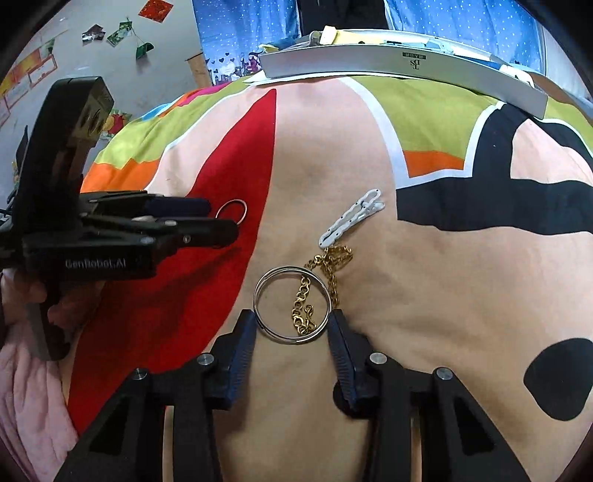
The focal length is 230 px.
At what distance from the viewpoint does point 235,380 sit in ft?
0.23

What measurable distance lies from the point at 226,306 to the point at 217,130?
204 millimetres

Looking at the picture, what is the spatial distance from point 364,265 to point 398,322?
1.55 inches

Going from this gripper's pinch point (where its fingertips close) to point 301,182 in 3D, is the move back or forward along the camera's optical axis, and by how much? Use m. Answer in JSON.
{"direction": "forward", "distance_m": 0.047}

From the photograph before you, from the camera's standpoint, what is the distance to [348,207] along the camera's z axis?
0.16m

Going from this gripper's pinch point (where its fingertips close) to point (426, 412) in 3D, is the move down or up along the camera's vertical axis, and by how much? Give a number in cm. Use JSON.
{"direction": "down", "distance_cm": 2.1}

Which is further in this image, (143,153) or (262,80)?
(143,153)

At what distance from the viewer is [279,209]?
0.557ft

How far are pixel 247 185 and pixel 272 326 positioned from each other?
0.398 feet

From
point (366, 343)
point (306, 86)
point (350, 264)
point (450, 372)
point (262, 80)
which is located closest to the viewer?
point (450, 372)

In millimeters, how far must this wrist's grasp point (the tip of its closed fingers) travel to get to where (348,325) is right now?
37

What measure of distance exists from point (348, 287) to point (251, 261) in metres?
0.06

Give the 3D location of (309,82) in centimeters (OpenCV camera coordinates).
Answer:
(1.9, -19.9, 20.3)

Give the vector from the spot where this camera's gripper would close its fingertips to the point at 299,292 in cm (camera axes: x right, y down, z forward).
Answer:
(0.3, -1.6, 0.1)

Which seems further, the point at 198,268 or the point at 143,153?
the point at 143,153

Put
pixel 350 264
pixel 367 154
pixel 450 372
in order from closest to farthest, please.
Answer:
pixel 450 372 < pixel 350 264 < pixel 367 154

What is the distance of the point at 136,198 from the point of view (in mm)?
146

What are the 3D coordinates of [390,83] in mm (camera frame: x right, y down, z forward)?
(98, -174, 161)

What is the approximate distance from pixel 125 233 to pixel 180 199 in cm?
8.7

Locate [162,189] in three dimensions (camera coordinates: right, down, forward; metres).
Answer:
(-0.135, -0.071, 0.200)

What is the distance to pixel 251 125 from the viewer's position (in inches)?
8.29

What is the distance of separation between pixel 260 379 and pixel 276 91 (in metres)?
0.28

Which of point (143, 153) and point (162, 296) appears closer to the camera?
point (162, 296)

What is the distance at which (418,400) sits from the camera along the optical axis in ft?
0.20

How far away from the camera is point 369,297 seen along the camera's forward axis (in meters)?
0.12

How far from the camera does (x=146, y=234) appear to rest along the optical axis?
0.328ft

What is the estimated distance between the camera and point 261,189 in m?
0.18
